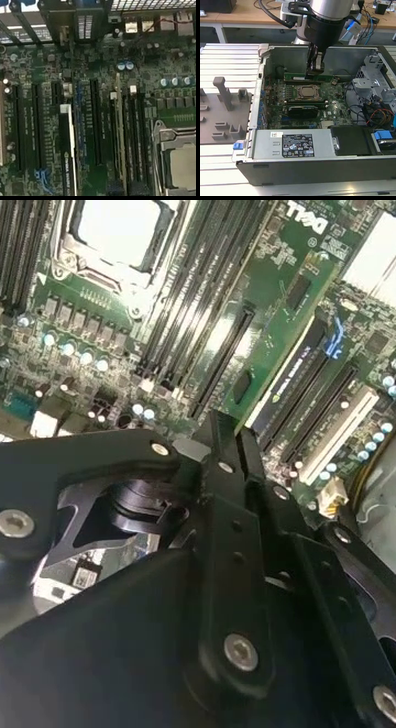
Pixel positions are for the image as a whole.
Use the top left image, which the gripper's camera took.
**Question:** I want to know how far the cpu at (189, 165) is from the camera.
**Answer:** The depth is 32.2 cm.

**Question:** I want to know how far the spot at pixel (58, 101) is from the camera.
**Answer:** The depth is 32.3 cm.

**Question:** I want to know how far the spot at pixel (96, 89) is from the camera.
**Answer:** The depth is 32.1 cm.

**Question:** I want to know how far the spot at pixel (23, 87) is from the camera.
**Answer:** The depth is 32.4 cm.

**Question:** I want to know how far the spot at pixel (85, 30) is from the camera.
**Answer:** The depth is 28.4 cm.

